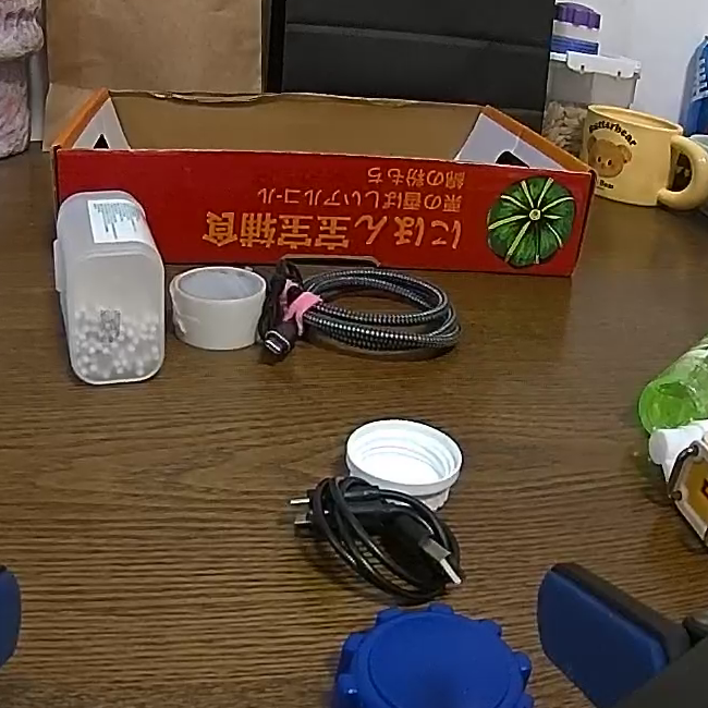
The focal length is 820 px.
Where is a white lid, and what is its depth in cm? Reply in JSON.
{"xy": [403, 458], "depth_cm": 28.4}
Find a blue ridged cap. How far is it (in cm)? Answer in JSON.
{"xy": [434, 698], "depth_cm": 18.8}
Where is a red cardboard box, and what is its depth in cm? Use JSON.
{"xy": [228, 177], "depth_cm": 45.1}
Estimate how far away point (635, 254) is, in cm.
55.9
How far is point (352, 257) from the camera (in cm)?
48.5
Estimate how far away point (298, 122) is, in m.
0.660
